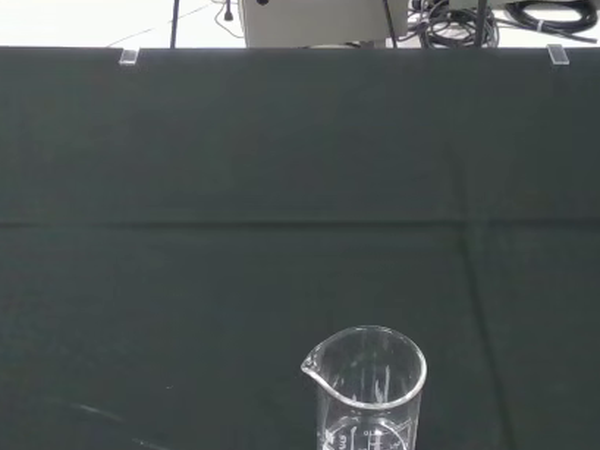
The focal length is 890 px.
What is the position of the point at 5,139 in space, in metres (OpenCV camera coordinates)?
(-0.294, -0.085, 0.923)

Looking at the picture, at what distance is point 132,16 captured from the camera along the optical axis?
2.68 meters

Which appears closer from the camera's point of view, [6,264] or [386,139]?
[6,264]

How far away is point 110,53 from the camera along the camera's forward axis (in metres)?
1.06

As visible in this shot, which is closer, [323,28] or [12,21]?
[323,28]

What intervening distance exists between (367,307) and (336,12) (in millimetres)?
1366

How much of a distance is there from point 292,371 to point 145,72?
1.594 ft

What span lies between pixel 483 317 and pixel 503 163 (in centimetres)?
22.4

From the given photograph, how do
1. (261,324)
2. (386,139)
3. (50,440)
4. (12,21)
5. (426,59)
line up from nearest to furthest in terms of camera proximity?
1. (50,440)
2. (261,324)
3. (386,139)
4. (426,59)
5. (12,21)

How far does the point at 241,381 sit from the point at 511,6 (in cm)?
210.2

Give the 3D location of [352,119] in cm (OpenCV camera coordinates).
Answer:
(5.6, -11.1, 94.7)

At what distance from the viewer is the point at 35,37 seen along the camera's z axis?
8.463 ft

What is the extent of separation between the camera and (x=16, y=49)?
1075 millimetres

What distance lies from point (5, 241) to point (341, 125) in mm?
352

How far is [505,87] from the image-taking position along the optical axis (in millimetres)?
997

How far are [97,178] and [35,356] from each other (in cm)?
23.3

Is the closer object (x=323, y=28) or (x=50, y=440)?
(x=50, y=440)

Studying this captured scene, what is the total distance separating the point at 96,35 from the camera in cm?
258.7

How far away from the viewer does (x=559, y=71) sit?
1.03 m

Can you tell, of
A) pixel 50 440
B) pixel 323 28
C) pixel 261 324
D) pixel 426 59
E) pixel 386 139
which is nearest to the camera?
pixel 50 440

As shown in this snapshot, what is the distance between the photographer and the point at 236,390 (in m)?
0.66

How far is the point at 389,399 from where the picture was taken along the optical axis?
1.940 ft

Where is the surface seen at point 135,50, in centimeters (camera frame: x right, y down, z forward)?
(-19.1, -20.4, 107.0)
